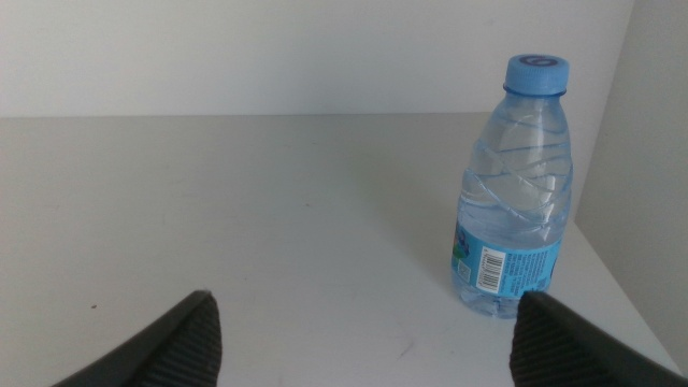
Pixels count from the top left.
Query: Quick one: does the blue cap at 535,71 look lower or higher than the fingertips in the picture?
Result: higher
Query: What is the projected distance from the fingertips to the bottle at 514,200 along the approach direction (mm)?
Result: ~155 mm
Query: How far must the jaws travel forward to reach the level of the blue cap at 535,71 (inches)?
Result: ~6.0 in
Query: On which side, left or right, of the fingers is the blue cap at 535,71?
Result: right
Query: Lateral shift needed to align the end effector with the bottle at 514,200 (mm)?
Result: 89 mm right
